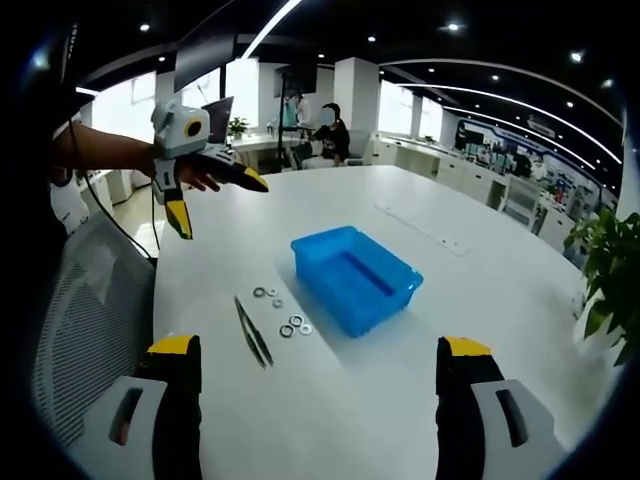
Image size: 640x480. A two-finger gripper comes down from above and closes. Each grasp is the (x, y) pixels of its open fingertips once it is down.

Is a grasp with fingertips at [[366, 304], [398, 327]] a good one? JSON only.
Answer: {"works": true}

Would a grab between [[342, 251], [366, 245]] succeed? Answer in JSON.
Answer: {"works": false, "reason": "off_balance"}

